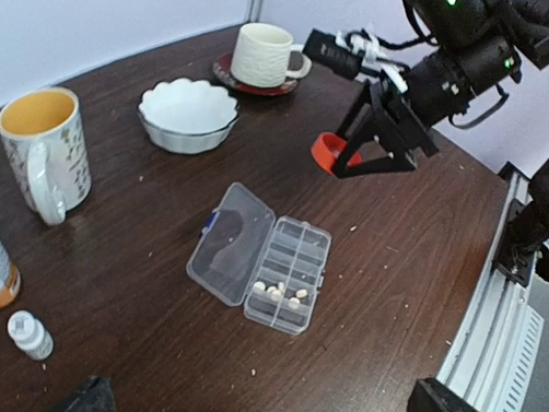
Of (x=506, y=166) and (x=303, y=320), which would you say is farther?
(x=506, y=166)

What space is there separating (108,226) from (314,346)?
0.256 metres

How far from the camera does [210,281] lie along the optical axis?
13.08 inches

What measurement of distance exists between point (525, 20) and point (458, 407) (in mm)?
304

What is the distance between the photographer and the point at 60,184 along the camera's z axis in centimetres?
34.3

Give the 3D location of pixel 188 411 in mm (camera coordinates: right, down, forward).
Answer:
(-73, 178, 278)

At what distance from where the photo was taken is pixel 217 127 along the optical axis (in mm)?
508

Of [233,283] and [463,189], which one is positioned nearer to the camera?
[233,283]

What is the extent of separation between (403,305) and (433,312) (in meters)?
0.044

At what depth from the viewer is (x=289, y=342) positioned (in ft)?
1.127

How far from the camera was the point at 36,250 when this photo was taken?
1.111ft

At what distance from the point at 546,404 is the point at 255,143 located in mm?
541

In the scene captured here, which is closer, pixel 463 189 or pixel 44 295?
pixel 44 295

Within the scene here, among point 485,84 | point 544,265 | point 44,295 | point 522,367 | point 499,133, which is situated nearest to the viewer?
point 485,84

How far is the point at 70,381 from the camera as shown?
266 millimetres

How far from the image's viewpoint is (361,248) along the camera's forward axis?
1.448 ft

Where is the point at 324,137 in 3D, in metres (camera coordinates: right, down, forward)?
(0.051, -0.070, 0.368)

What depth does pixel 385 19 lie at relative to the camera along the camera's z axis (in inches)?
27.35

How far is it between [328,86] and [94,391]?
27.22 inches

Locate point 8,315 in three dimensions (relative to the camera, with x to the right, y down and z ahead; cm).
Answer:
(-26.1, 10.7, 28.6)

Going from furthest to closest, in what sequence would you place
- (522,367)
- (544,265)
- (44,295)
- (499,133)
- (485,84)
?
(499,133) → (544,265) → (522,367) → (44,295) → (485,84)

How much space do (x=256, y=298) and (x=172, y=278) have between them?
8.8 cm

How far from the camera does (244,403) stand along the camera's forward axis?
29.4cm
